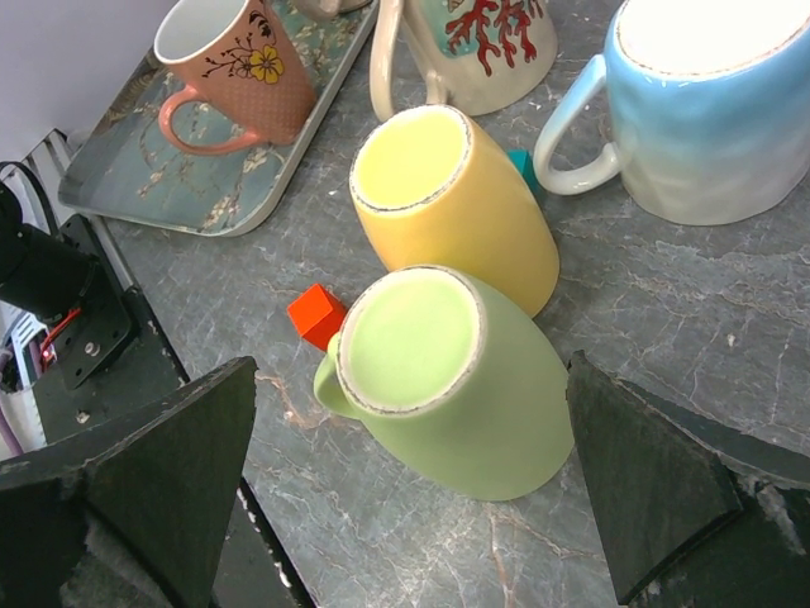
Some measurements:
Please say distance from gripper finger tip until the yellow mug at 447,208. 8.5 centimeters.
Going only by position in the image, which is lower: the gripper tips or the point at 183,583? The point at 183,583.
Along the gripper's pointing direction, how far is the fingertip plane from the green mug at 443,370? 1.3 centimeters.
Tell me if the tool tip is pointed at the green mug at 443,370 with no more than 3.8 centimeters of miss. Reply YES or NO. YES.
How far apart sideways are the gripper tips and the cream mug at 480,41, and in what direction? Right by 3.9 centimeters.
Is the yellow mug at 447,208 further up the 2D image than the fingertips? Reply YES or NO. YES.
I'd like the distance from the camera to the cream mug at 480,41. 31.7 centimeters.
